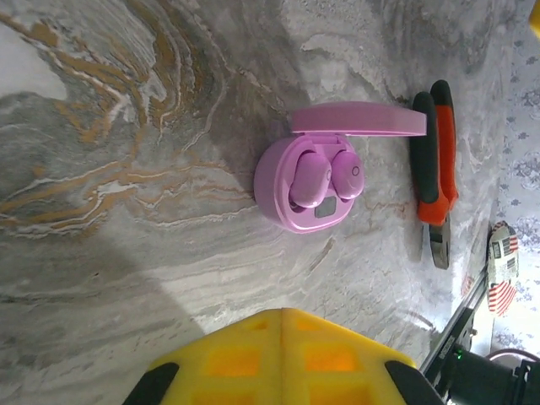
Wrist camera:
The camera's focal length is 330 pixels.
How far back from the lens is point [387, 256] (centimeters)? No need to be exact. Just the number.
24
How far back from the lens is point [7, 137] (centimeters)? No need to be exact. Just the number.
8
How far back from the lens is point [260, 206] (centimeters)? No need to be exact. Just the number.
14
